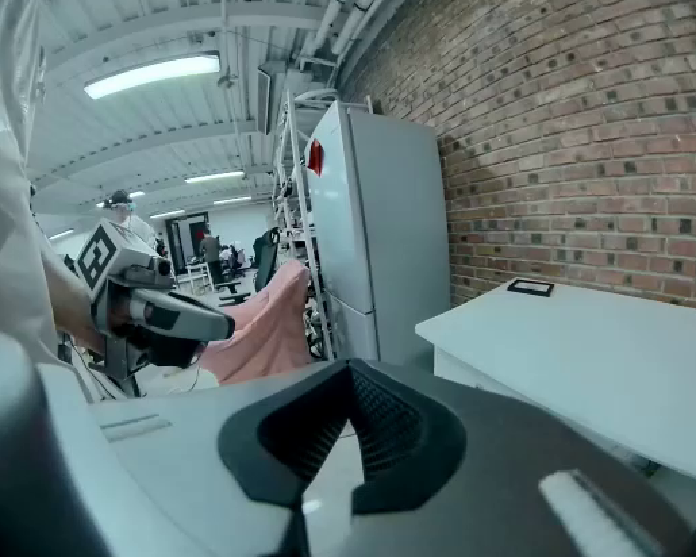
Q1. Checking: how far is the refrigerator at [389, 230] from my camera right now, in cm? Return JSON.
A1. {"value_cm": 81}

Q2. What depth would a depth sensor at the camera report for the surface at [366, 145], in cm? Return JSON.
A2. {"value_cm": 71}

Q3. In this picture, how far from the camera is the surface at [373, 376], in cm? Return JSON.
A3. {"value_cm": 9}

